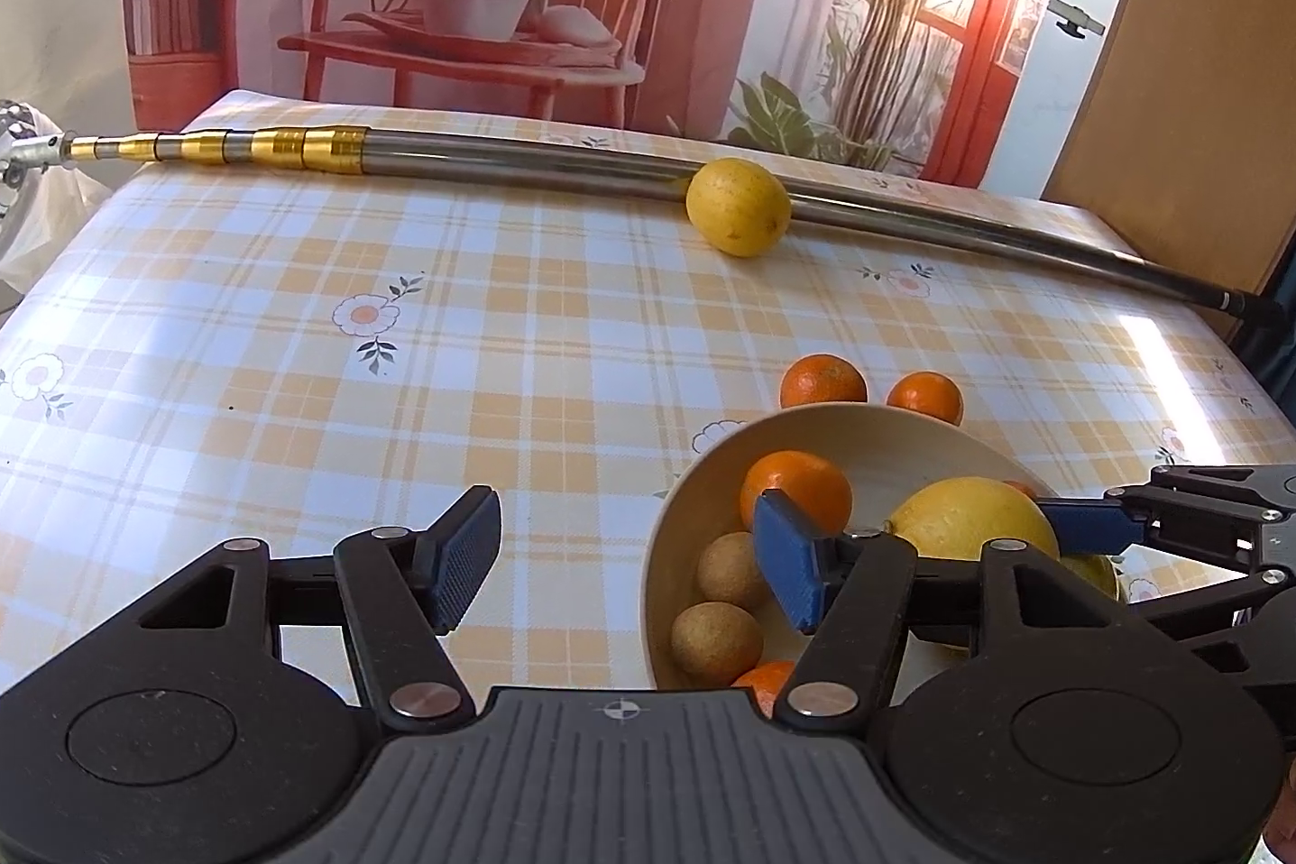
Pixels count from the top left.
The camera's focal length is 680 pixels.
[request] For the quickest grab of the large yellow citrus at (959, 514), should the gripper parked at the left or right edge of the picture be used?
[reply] Right.
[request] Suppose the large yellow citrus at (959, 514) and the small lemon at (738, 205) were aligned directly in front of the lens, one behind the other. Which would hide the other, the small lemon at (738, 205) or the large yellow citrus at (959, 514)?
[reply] The large yellow citrus.
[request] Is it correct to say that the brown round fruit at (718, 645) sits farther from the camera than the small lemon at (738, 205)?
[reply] No.
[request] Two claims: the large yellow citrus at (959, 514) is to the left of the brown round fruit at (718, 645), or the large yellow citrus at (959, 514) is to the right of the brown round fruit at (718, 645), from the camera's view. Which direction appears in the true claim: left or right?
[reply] Right.
